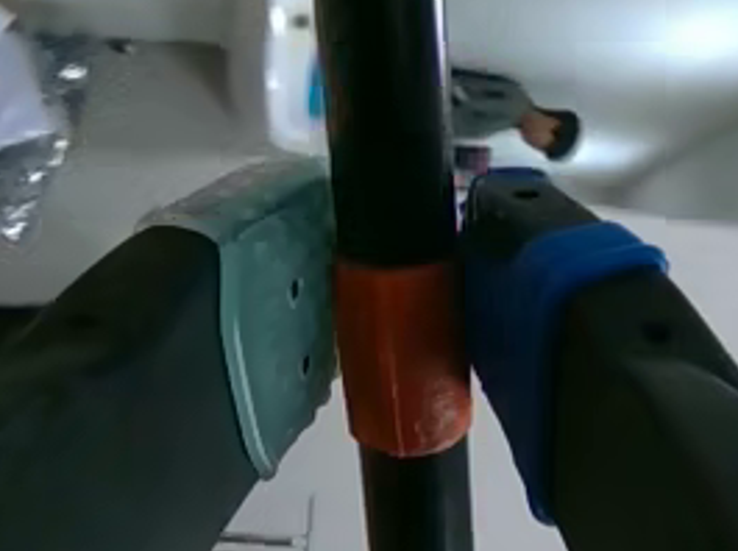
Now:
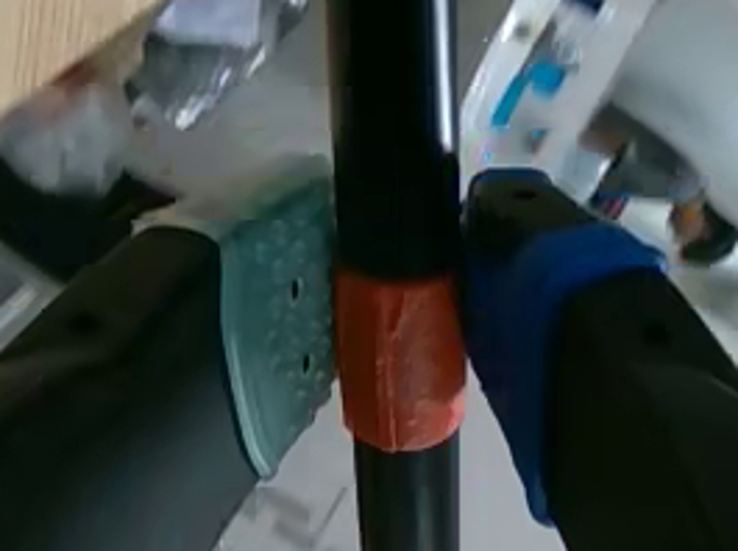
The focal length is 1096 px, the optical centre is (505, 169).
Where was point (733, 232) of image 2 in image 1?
[575, 127]
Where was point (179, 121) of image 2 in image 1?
[9, 232]
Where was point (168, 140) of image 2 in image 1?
[6, 254]
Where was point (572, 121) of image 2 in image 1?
hidden
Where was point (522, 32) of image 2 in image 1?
[298, 21]
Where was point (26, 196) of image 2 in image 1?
out of view
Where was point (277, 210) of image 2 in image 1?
on the gripper
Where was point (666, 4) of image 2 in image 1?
out of view
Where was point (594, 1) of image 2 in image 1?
out of view
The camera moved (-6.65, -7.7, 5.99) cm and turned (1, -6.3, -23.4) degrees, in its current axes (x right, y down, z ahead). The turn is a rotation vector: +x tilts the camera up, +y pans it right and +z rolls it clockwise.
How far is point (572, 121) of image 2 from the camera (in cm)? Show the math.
In image 1: hidden, so can't triangulate
Depth ≈ 226.2 cm
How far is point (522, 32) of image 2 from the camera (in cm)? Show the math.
In image 1: (298, 21)
Lens distortion: small
With the camera's turn undone = (298, 21) rotated by (-1, 6.3, 23.4) degrees = (488, -3)
Shift in y = -3 − 32 = -35 px
Pixels from centre = -3 − 169 = -172 px
Depth = (focal length × move down − pixels from centre × move ahead) / shift = (1096 × (-7.7) − (-172) × 5.99) / (-35) = (-8439.2 − (-1030.28)) / (-35) = -7408.92 / (-35) = 211.7 cm
